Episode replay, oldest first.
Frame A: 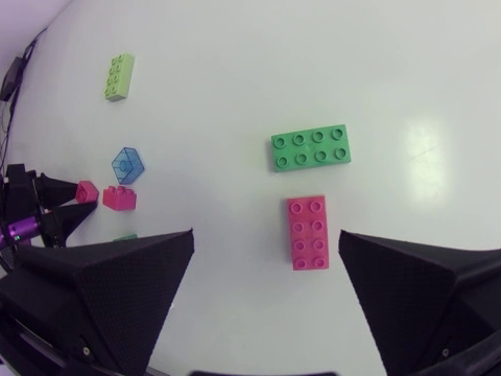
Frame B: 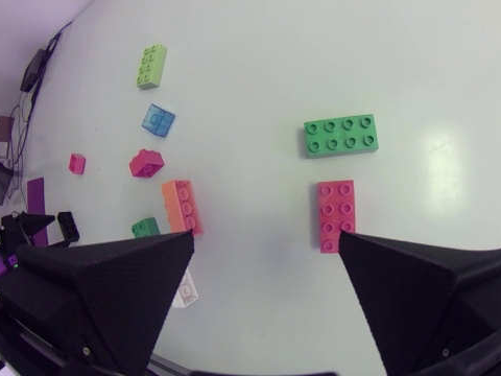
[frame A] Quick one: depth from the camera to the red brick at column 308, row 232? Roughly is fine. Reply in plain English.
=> The camera is separated from the red brick at column 308, row 232 by 7 in.
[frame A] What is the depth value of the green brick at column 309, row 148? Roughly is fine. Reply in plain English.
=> The range from the camera to the green brick at column 309, row 148 is 8 in.
